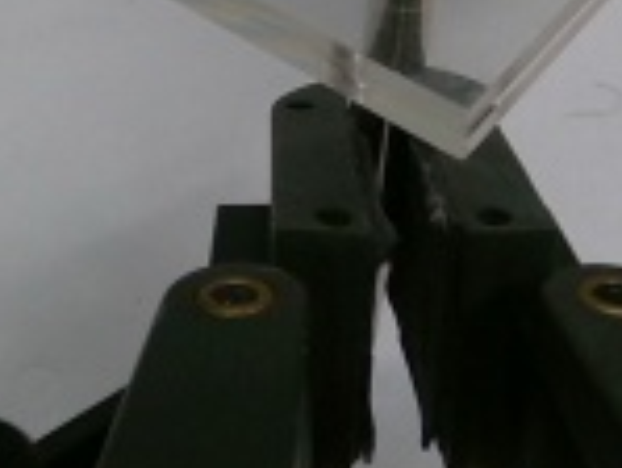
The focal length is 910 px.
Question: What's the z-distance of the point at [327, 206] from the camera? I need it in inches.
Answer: 3.2 in.

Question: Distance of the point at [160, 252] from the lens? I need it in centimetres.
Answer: 14.2 cm.

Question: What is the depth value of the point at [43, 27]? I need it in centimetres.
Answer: 15.9 cm.

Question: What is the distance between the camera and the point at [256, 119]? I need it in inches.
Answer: 6.3 in.

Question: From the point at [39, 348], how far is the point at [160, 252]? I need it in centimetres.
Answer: 2.3 cm.

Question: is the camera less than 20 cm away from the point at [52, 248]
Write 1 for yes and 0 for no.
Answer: 1

